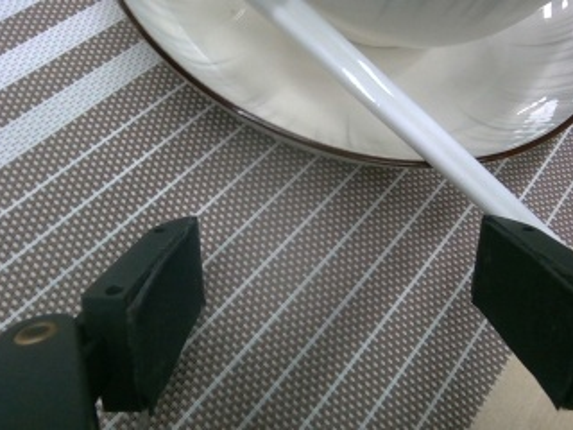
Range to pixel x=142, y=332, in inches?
Its depth is about 2.6 inches.
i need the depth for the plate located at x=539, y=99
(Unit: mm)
I'd say 129 millimeters.
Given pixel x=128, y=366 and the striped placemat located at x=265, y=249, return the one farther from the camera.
The farther one is the striped placemat located at x=265, y=249.
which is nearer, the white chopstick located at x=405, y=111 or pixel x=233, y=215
Pretty sure it's the white chopstick located at x=405, y=111.
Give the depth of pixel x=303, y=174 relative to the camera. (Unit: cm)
Looks like 13.0 centimeters.
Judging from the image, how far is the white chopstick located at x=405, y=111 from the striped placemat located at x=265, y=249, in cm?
Roughly 5.7 centimeters.
